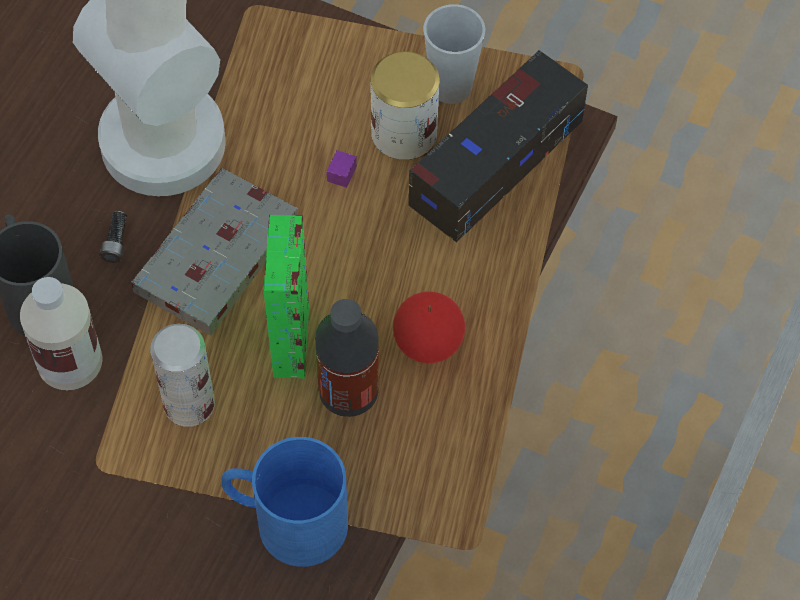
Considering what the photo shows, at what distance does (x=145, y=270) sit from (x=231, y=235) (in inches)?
3.93

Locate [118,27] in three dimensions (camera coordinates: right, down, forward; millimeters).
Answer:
(-281, -272, 1876)

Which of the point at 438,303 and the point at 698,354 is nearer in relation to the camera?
the point at 438,303

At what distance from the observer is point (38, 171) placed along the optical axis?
209.0cm

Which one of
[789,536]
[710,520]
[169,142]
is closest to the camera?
[710,520]

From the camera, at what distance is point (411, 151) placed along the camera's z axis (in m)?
2.081

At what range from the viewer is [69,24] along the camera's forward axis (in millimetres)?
2189

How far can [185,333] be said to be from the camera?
184.0 centimetres

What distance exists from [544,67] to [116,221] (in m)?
0.498

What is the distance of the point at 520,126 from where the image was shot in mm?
2036

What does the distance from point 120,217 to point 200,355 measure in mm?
275

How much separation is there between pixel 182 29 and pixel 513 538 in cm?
100.1

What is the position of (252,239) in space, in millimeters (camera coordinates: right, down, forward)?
(-159, -65, 2021)

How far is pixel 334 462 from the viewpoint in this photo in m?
1.817

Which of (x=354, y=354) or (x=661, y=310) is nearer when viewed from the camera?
(x=354, y=354)

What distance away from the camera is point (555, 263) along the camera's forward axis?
111.08 inches

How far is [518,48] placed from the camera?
3.014 meters
